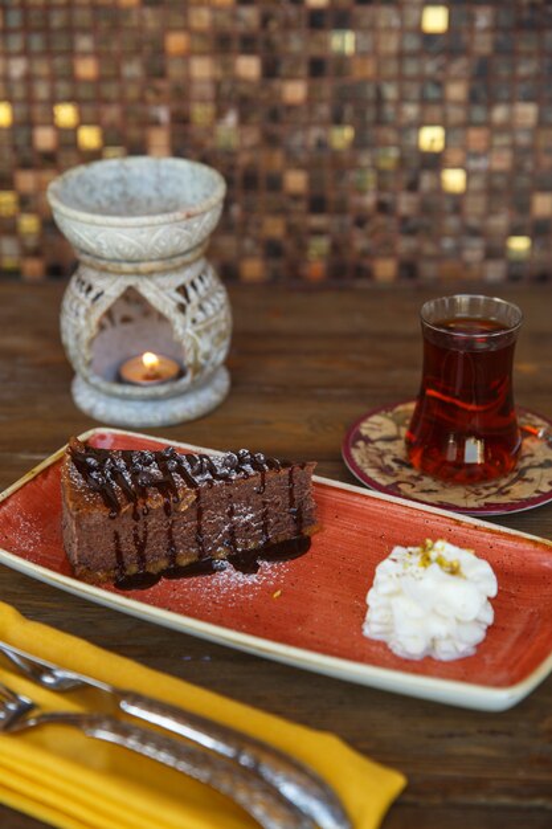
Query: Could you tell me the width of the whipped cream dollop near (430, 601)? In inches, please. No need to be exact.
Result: 2 in or so.
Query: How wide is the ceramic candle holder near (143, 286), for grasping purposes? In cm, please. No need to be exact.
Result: Just about 8 cm.
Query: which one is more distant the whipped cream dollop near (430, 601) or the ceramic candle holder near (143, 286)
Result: I think the ceramic candle holder.
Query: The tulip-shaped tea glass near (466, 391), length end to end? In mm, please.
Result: Somewhere around 85 mm.
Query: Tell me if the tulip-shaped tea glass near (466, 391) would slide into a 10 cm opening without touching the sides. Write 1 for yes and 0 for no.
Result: 1
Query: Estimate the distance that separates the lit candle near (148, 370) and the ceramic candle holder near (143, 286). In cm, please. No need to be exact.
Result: roughly 6 cm
